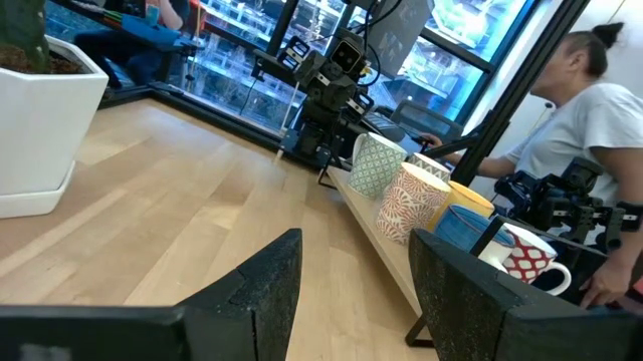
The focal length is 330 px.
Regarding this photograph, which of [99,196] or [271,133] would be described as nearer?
[99,196]

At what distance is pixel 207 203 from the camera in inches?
17.46

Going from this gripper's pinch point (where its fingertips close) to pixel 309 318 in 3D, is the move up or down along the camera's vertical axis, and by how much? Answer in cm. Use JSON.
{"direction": "down", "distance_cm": 12.0}

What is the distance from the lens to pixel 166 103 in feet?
2.413

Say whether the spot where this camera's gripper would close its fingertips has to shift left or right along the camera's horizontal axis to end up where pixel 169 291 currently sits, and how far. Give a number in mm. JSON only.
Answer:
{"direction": "left", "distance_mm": 147}

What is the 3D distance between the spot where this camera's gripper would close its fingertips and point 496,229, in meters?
0.251

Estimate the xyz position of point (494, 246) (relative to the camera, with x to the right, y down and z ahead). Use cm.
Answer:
(18.6, 6.8, 35.3)

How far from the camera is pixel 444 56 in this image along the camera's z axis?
10.774 feet

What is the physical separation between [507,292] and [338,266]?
0.396 meters

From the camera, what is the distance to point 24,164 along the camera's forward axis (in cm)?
26.5

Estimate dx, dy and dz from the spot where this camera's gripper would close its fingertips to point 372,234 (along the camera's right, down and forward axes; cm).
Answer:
(6.3, 5.7, 38.2)

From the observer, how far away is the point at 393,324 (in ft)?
1.262

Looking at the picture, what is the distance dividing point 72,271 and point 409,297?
1.107 feet

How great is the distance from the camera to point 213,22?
2589 mm

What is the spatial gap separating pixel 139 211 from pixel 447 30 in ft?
11.696

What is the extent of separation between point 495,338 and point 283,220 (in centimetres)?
44.4

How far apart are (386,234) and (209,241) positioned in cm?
26.2

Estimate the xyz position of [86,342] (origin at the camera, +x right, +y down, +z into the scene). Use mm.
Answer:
(-27, 18, 36)

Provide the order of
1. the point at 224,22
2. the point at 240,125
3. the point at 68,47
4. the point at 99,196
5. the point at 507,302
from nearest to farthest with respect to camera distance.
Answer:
the point at 507,302
the point at 68,47
the point at 99,196
the point at 240,125
the point at 224,22

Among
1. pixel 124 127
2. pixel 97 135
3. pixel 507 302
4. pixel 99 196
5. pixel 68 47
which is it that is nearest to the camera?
pixel 507 302

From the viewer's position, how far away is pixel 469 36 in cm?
325.0

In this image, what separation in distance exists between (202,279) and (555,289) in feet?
1.397

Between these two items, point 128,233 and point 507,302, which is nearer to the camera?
point 507,302

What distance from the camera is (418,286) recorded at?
9.6 cm

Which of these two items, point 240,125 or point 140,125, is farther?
point 240,125

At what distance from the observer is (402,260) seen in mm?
450

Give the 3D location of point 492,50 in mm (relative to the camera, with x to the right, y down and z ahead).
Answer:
(1719, -1358, 3286)
